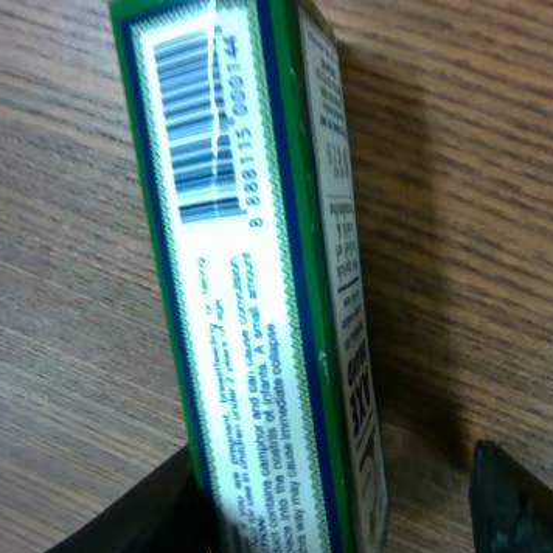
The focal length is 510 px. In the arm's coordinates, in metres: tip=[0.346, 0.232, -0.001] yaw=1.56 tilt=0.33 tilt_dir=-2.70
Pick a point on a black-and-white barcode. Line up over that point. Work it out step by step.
Black-and-white barcode: at (187, 61)
Going straight down, the gripper lands at: (342, 463)
Gap right in the picture ≈ -0.016 m
Gap up in the picture ≈ 0.066 m
Picture right, in the arm's axes = (cos(yaw), sin(yaw)) = (cos(1.56), sin(1.56)) = (0.011, 1.000)
Picture up, in the arm's axes = (-sin(yaw), cos(yaw)) = (-1.000, 0.011)
Move = gap right × picture right + gap up × picture up = -0.016 × (0.011, 1.000) + 0.066 × (-1.000, 0.011) = (-0.066, -0.015) m
Goal = tip + move = (0.346, 0.232) + (-0.066, -0.015) = (0.280, 0.217) m
Length of the move = √((-0.066)² + (-0.015)²) = 0.068 m
Lined up to begin with (within 0.02 m)? 0.068 ≥ 0.02, so no
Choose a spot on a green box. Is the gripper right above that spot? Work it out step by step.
Green box: at (229, 61)
Going straight down, the gripper lands at: (342, 463)
Gap right in the picture ≈ -0.011 m
Gap up in the picture ≈ 0.065 m
Picture right, in the arm's axes = (cos(yaw), sin(yaw)) = (cos(1.56), sin(1.56)) = (0.011, 1.000)
Picture up, in the arm's axes = (-sin(yaw), cos(yaw)) = (-1.000, 0.011)
Move = gap right × picture right + gap up × picture up = -0.011 × (0.011, 1.000) + 0.065 × (-1.000, 0.011) = (-0.065, -0.010) m
Goal = tip + move = (0.346, 0.232) + (-0.065, -0.010) = (0.281, 0.222) m
Length of the move = √((-0.065)² + (-0.010)²) = 0.066 m
Lined up (within 0.02 m)? 0.066 ≥ 0.02, so no
